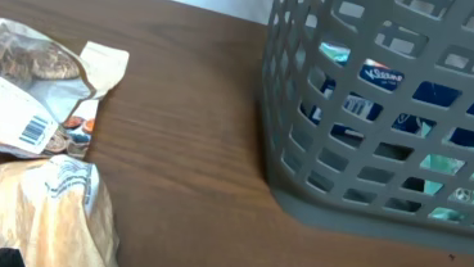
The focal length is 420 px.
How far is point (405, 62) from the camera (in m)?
0.211
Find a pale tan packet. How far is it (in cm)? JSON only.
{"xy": [45, 197], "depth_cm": 21.8}
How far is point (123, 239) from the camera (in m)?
0.271
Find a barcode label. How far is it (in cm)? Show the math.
Position in the image: (8, 117)
Edges: (0, 141), (29, 95)
Size in pixels = sqrt((29 - 0)^2 + (141 - 95)^2) = 54 px
Real size: about 3.7 cm
Depth = focal length * real size / size in pixels = 420 * 3.7 / 54 = 28.8 cm
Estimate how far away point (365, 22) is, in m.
0.210
